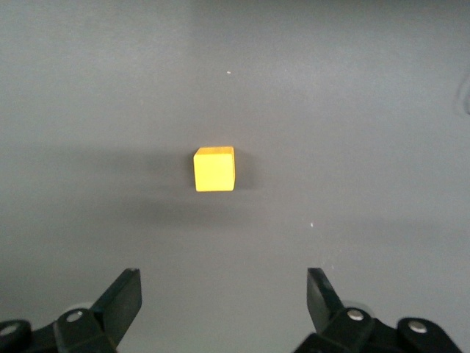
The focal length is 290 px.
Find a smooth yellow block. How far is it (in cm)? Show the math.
Location: (214, 162)
Endpoints: (194, 169), (234, 168)
Size in the image = √((234 - 194)² + (169 - 168)²) = 40 px
Actual size ≈ 5.2 cm
Distance = focal length × actual size / size in the image = 290 × 5.2 / 40 = 37.7 cm
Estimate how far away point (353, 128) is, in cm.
40.2
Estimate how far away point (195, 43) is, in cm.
37.5
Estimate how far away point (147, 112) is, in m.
0.40
